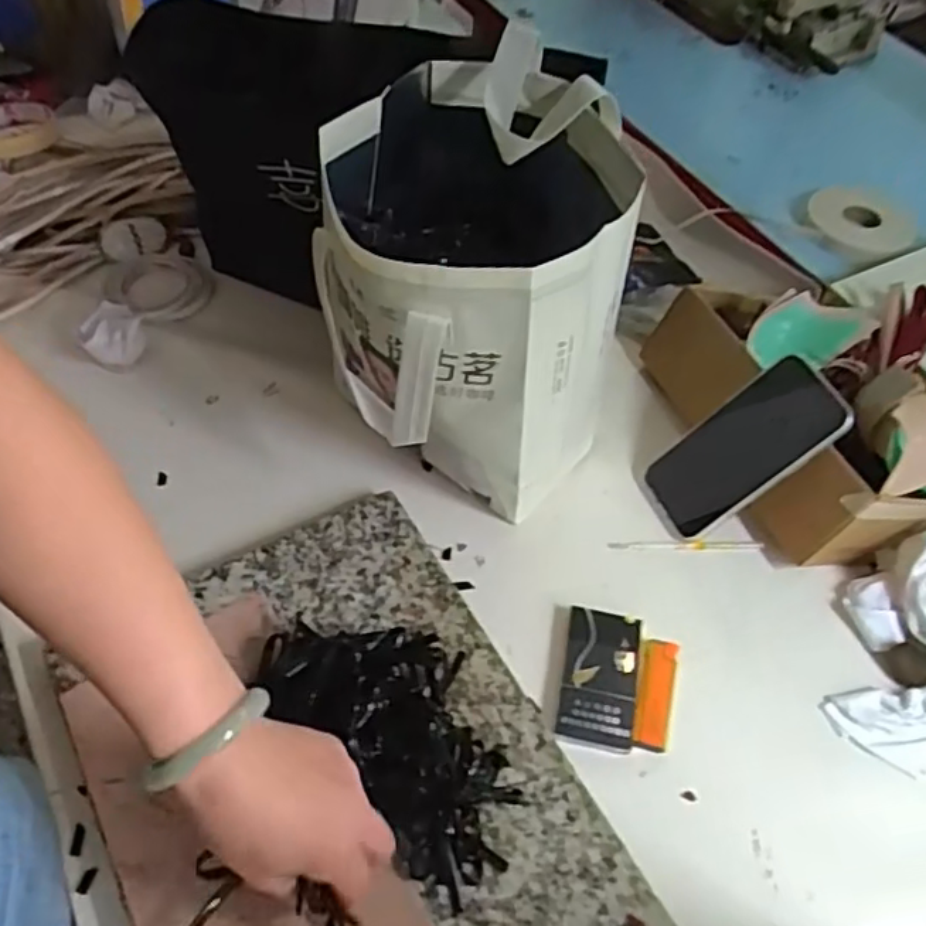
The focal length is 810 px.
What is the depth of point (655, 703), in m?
0.585
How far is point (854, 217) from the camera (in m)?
0.797
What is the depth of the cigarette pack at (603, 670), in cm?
59.2
